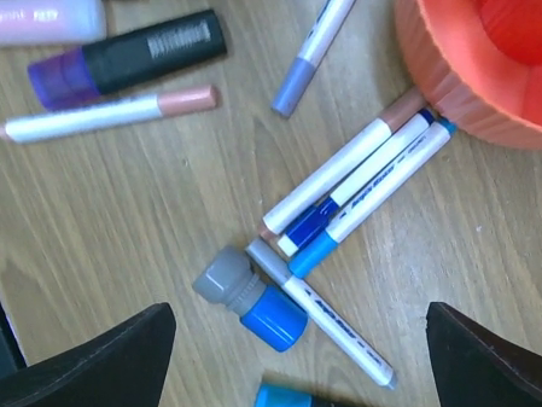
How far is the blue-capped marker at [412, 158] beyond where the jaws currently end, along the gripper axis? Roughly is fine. I'd say 0.13 meters.
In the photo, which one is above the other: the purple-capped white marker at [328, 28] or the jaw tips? The purple-capped white marker at [328, 28] appears above the jaw tips in the photo.
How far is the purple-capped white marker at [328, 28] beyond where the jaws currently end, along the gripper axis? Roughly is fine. I'd say 0.17 meters.
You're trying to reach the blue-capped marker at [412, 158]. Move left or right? Right, I think.
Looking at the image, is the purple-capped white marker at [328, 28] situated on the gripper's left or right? right
